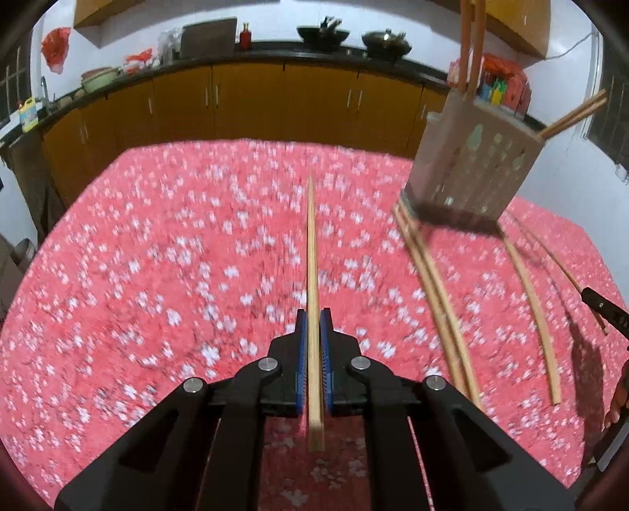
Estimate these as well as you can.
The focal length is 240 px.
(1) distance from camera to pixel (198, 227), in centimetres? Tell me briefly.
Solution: The distance between the lens and pixel (198, 227) is 20.2 cm.
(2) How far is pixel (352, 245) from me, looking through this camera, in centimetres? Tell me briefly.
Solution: The depth of pixel (352, 245) is 20.8 cm.
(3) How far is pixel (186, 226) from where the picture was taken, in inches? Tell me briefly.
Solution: The z-distance from the camera to pixel (186, 226) is 7.9 in.
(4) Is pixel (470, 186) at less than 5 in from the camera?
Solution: Nope.
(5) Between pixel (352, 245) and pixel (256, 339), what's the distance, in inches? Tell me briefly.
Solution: The segment joining pixel (352, 245) and pixel (256, 339) has a length of 4.4 in.
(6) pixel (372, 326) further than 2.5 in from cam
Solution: Yep.
